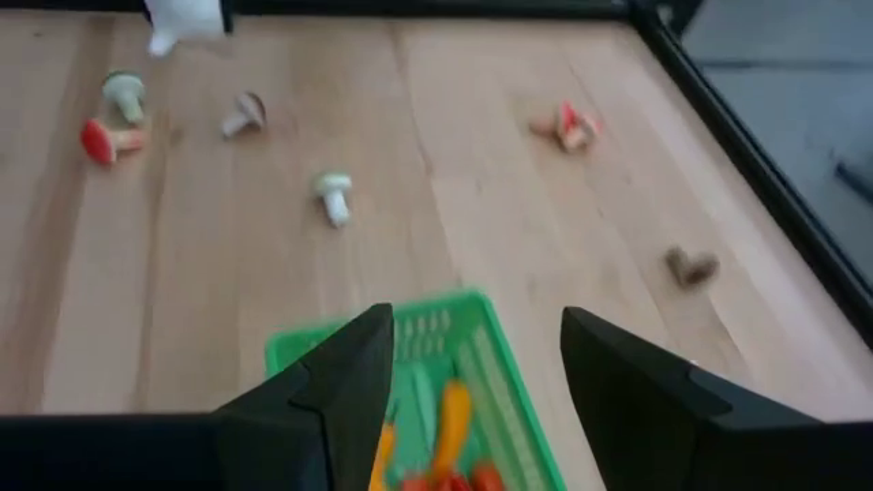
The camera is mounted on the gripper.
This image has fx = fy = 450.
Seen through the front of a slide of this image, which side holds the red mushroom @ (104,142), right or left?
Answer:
left
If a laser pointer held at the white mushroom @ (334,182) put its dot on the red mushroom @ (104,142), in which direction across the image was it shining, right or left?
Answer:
left
